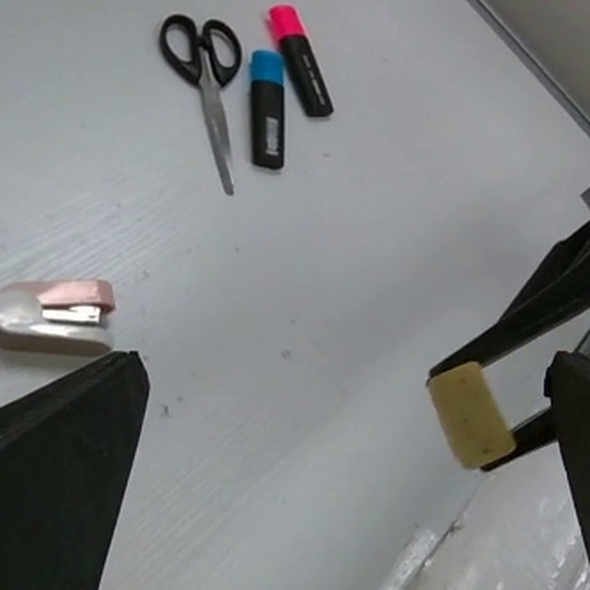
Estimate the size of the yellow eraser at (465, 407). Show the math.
True size ≈ 2.2 cm
Edge pixels: (448, 370), (491, 462)
Apparent size = √((491 - 448)² + (462 - 370)²) = 102 px
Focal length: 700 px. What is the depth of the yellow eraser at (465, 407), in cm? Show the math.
Distance from the camera = focal length × true size / apparent size = 700 × 2.2 / 102 = 15.1 cm
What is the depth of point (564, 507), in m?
0.515
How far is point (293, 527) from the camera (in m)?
0.414
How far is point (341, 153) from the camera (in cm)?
56.5
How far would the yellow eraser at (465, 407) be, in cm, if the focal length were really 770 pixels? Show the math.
Distance from the camera = focal length × true size / apparent size = 770 × 2.2 / 102 = 16.6 cm
